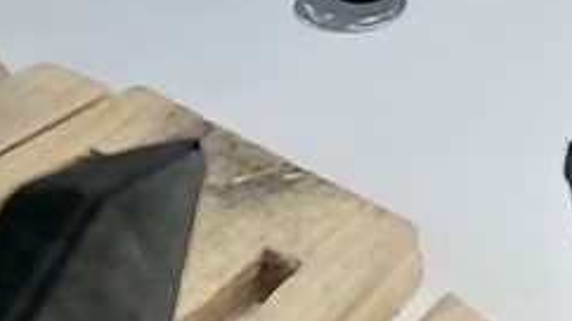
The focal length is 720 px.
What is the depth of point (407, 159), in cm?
27.1
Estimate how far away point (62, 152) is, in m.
0.246
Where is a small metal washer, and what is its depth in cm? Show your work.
Location: (341, 3)
Edge pixels: (294, 4), (405, 4)
Apparent size = 405 - 294 = 111 px
Physical size ≈ 5.7 cm
Distance from the camera = focal length * physical size / apparent size = 720 * 5.7 / 111 = 37.0 cm
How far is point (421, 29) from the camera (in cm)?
35.1
